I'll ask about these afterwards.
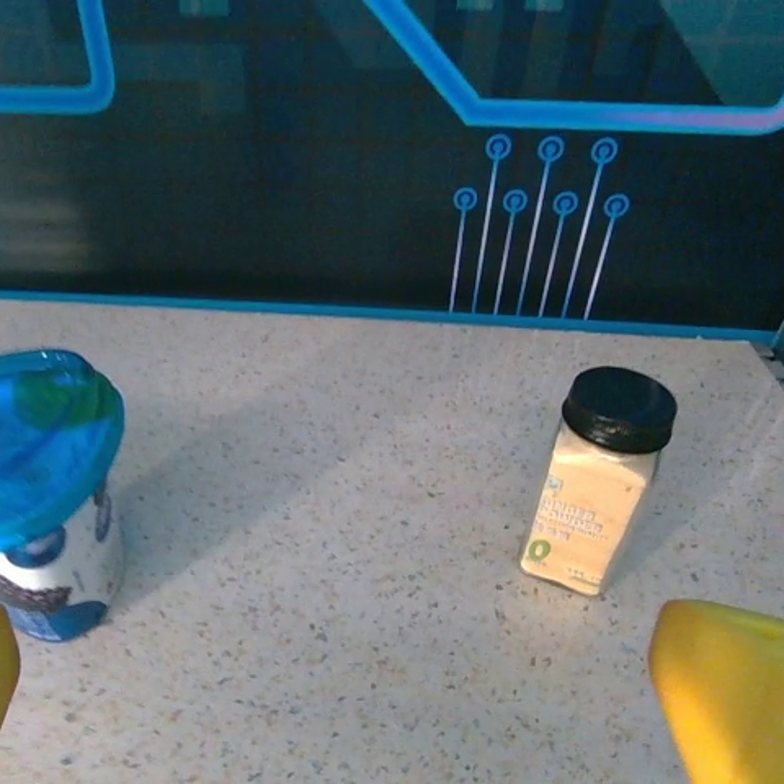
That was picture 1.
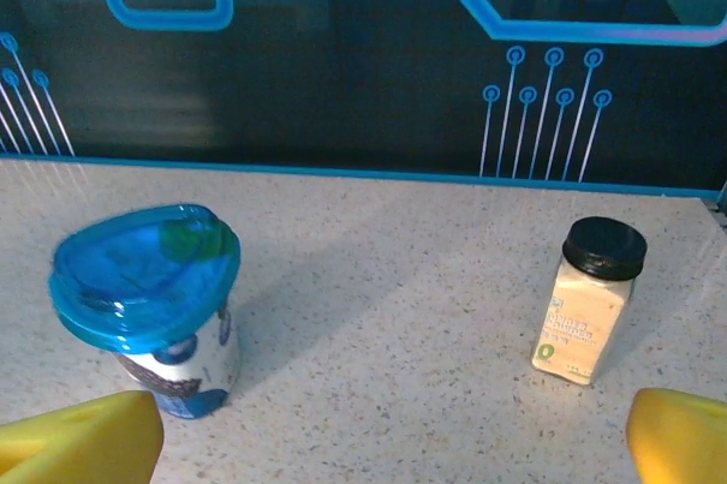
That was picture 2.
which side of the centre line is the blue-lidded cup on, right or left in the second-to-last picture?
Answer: Left
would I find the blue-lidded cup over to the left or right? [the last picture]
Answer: Left
